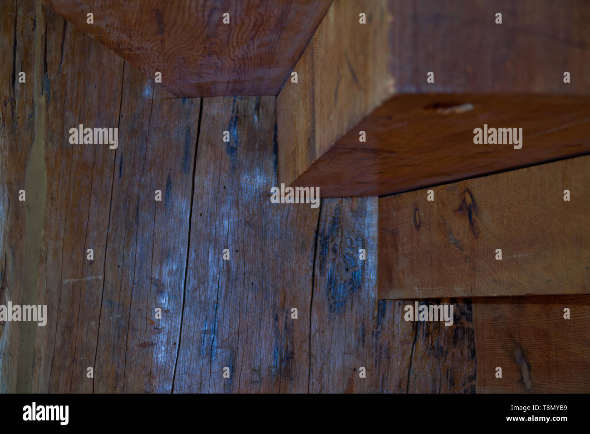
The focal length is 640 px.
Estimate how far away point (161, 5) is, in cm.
67.8
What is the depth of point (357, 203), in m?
0.979
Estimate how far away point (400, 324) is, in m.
0.978
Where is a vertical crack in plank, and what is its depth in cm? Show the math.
Position in the image: (106, 237)
Endpoints: (92, 390), (123, 64)
Size in the image = sqrt((123 - 92)^2 + (390 - 64)^2) = 327 px
Actual size ≈ 50.0 cm
Distance from the camera = focal length * actual size / size in the image = 640 * 50.0 / 327 = 97.9 cm
